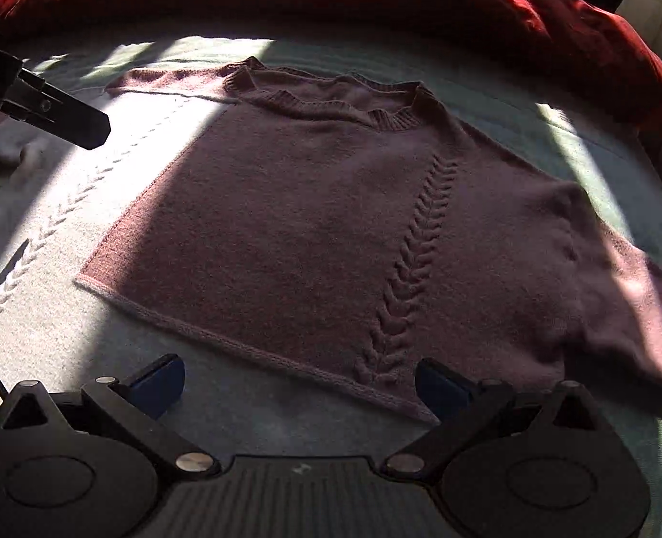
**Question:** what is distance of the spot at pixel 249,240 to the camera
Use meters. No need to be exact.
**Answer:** Approximately 0.20 m.

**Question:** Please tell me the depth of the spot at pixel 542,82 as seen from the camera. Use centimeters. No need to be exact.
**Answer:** I'd say 44 cm.

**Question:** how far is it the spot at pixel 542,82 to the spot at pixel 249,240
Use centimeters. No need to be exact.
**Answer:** approx 54 cm

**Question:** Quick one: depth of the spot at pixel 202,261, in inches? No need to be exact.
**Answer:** It's about 7 in away.

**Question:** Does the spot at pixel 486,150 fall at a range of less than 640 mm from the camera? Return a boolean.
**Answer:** True

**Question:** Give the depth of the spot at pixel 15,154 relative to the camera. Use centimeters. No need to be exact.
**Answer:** Estimated at 23 cm.

